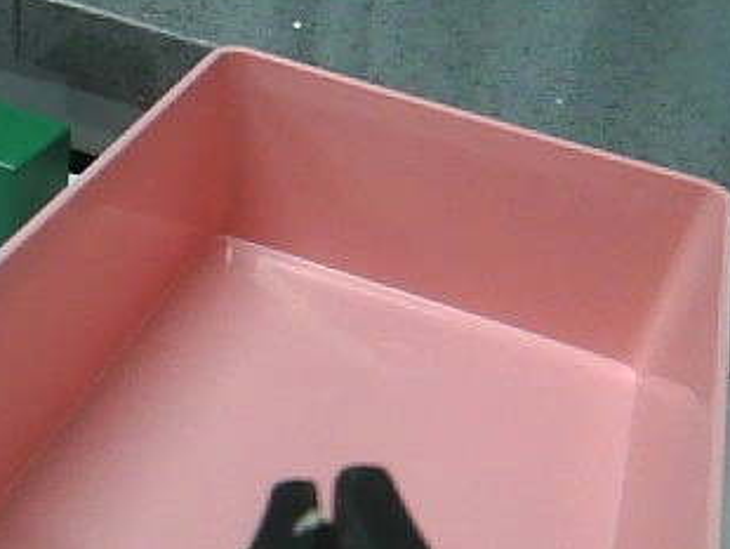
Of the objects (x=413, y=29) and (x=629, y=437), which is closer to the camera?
(x=629, y=437)

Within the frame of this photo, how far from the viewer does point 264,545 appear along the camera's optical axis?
97mm

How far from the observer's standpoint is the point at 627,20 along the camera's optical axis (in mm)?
677

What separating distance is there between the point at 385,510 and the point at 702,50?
1.983 feet

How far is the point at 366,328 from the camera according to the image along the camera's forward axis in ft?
1.76

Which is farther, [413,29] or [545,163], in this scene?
[413,29]

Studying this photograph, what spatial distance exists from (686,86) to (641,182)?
0.439 feet

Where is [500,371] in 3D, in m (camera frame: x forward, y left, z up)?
(0.530, -0.061, -0.044)

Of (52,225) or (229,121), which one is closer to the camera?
(52,225)

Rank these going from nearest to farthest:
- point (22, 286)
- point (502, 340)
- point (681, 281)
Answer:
point (22, 286) < point (681, 281) < point (502, 340)

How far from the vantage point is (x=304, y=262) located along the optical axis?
568 mm

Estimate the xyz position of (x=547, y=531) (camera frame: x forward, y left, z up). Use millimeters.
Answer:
(455, -70, -99)

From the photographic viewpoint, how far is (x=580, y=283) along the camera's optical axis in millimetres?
535

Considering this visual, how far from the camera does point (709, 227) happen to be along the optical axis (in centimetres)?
49.2

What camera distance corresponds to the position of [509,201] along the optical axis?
0.52 m

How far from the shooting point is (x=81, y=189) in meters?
0.41

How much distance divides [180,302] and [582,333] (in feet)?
0.62

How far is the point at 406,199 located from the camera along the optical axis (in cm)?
53.6

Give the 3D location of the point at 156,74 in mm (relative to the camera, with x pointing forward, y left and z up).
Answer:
(555, 101, 97)

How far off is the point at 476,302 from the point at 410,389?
7.0cm

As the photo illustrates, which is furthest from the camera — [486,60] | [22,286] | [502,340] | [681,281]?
[486,60]

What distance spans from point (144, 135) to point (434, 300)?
17.4 centimetres

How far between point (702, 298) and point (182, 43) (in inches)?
10.27
